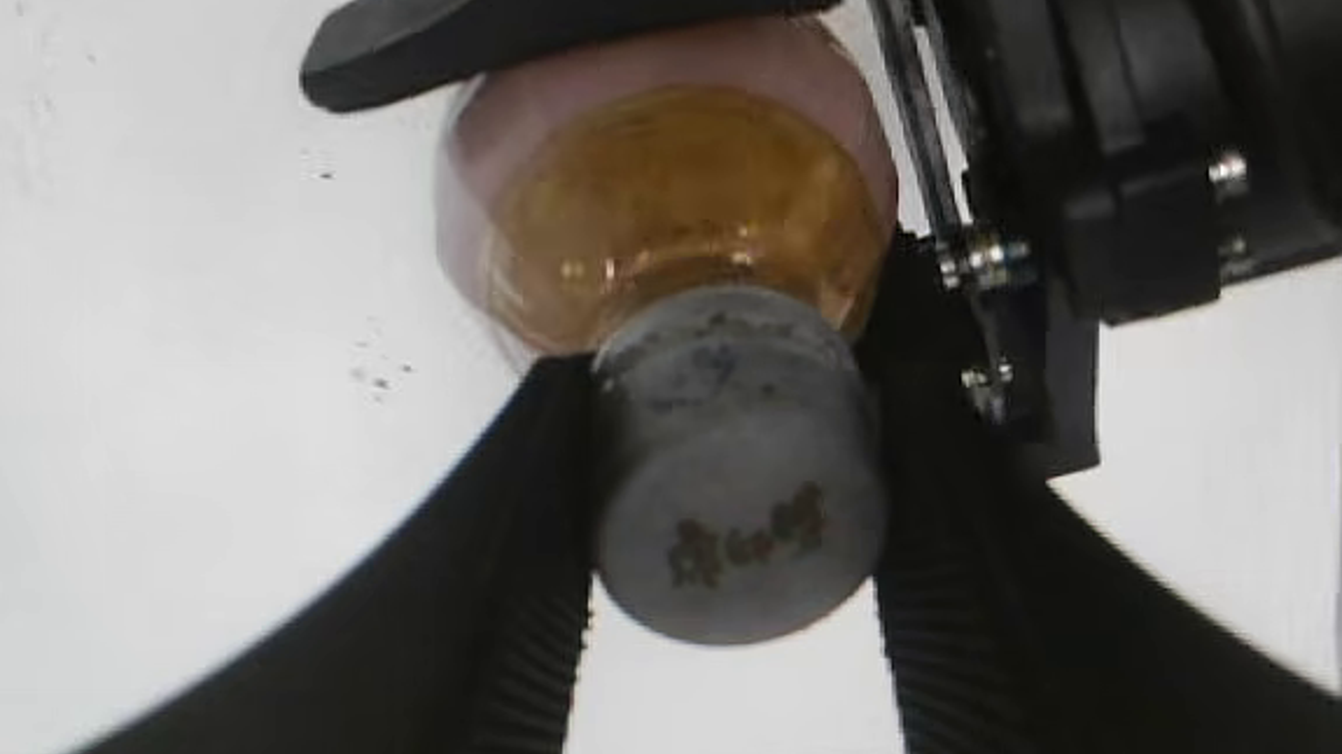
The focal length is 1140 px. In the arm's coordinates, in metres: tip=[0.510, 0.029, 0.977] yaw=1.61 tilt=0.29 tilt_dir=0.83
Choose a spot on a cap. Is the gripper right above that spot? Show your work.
Cap: pixel (743, 503)
Going straight down, the gripper lands at: (741, 453)
Offset right in the picture ≈ -0.004 m
Offset up in the picture ≈ 0.011 m (measured in the arm's xy plane; from this camera angle, the point appears below the landing spot)
Picture right, in the arm's axes = (cos(yaw), sin(yaw)) = (cos(1.61), sin(1.61)) = (-0.039, 0.999)
Picture up, in the arm's axes = (-sin(yaw), cos(yaw)) = (-0.999, -0.039)
Move = offset right × picture right + offset up × picture up = -0.004 × (-0.039, 0.999) + 0.011 × (-0.999, -0.039) = (-0.011, -0.004) m
New position = tip + move = (0.510, 0.029) + (-0.011, -0.004) = (0.499, 0.025) m
Distance to move = √((-0.011)² + (-0.004)²) = 0.012 m
Lined up (within 0.02 m)? 0.012 < 0.02, so yes
